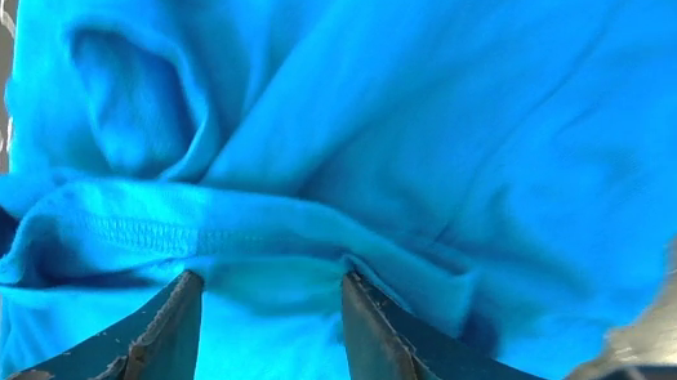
Projected onto the approach axis, the distance from the fingertips to the blue cloth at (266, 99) comes to 3.5 cm.
